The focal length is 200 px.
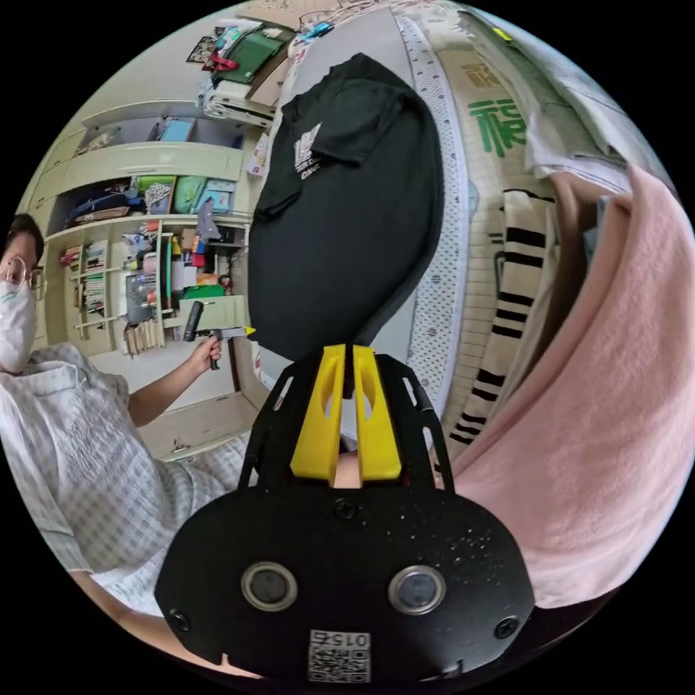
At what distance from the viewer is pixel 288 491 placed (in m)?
0.05

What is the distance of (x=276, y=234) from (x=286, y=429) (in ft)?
1.49

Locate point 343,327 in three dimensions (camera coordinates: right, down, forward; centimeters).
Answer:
(-0.8, -4.2, 31.5)

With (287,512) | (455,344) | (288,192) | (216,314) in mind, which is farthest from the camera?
(216,314)

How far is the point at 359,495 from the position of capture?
48mm

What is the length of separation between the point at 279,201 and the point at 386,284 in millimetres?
318

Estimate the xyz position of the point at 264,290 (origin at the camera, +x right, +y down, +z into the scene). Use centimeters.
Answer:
(-20.6, -15.6, 46.2)

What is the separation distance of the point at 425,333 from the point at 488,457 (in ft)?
0.51

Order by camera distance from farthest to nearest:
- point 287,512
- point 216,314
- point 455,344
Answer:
point 216,314 > point 455,344 > point 287,512

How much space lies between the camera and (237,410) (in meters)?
2.58

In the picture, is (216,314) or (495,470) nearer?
(495,470)

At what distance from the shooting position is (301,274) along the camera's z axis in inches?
14.16

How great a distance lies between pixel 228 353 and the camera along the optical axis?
261.5 cm

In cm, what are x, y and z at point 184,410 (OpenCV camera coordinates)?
(-234.1, 79.7, 229.4)

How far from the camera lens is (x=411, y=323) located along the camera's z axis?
25.0 centimetres

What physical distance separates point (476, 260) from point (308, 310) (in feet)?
0.93

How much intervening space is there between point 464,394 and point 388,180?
29.5 centimetres

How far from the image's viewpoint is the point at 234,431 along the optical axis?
2248 mm

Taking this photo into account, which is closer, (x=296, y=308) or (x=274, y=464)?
(x=274, y=464)

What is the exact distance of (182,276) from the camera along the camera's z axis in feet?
5.28

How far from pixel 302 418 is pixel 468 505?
65 mm

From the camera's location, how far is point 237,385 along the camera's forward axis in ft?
9.37

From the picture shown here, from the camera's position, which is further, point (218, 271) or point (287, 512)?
point (218, 271)
